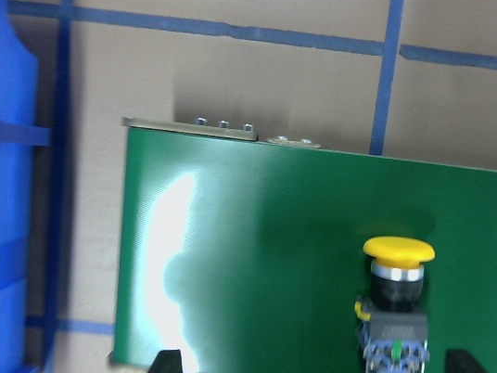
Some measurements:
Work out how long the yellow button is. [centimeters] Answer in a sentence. It's about 4.1 centimeters long.
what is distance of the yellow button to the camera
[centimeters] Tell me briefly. Estimated at 25.4 centimeters.
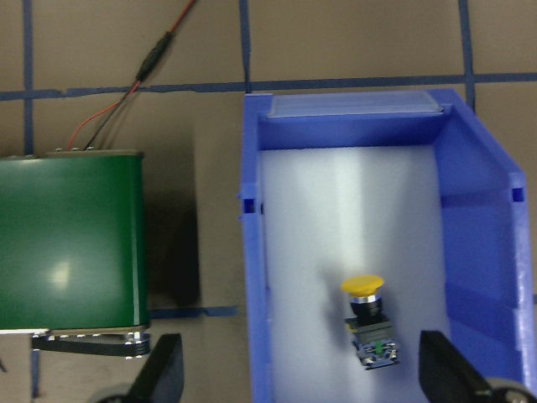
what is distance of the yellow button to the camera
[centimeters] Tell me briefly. Estimated at 35.5 centimeters.
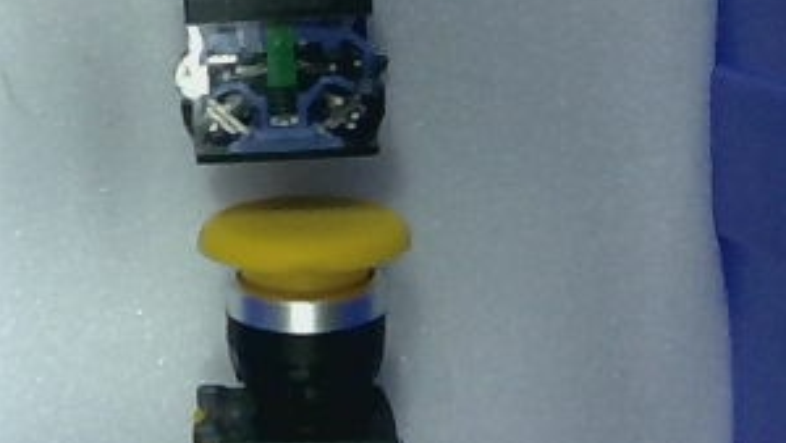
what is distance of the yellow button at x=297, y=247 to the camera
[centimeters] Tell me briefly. Estimated at 21.6 centimeters.
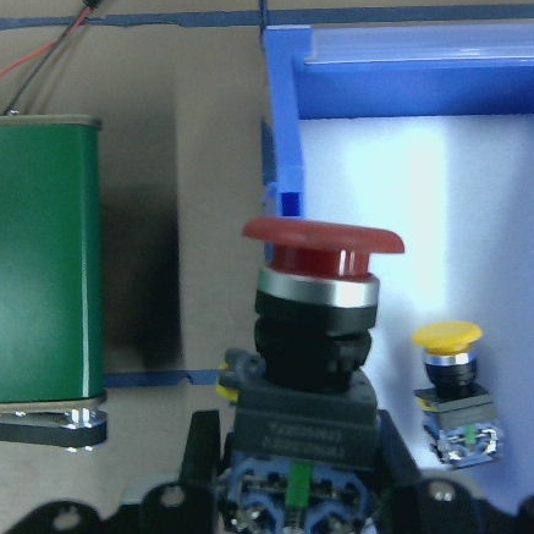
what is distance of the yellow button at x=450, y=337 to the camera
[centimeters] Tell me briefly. Estimated at 32.1 centimeters.
